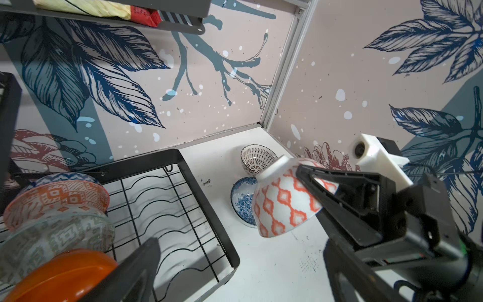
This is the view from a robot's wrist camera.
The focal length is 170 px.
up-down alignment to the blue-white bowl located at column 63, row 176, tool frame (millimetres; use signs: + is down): 67
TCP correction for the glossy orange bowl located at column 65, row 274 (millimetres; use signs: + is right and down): -192, 114
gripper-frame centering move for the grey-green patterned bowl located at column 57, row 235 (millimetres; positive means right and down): -288, 149
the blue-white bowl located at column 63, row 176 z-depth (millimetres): 260
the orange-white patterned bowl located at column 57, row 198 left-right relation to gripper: left
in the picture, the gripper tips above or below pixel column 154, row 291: above
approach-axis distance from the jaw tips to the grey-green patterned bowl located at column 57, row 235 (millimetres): 124
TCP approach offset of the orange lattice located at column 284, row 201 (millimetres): 68
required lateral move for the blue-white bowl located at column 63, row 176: left
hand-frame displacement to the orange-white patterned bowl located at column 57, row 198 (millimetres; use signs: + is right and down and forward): -262, 84, 130
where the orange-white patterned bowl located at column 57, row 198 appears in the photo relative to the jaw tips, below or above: above
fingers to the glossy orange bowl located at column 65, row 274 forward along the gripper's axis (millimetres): 50
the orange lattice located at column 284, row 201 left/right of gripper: right
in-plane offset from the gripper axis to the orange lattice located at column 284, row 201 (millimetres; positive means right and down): 46, 35
